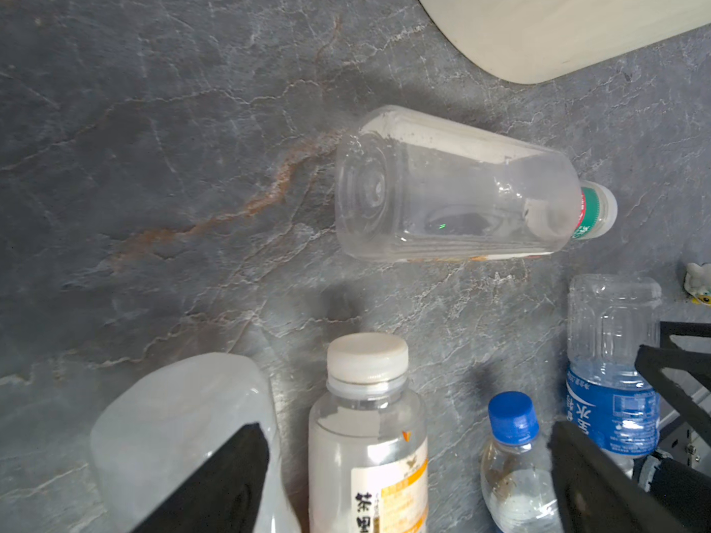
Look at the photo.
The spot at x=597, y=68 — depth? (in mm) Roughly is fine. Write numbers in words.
Two hundred seventy-four millimetres.

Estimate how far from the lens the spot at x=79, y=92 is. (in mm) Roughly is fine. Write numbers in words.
One hundred fifty millimetres.

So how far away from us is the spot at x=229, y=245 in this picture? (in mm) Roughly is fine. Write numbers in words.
One hundred seventy-four millimetres.

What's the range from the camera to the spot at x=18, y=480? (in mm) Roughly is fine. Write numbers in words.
One hundred fifty-four millimetres.

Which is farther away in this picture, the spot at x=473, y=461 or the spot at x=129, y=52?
The spot at x=473, y=461.

